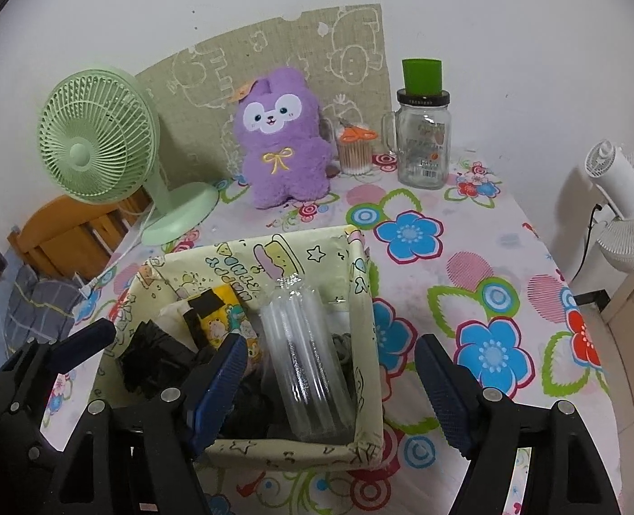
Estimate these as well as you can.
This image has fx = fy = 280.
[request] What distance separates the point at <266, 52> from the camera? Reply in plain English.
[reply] That's 362 mm.
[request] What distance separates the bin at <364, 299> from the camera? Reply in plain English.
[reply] That's 151 mm.
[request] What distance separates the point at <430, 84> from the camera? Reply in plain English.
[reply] That's 276 mm.
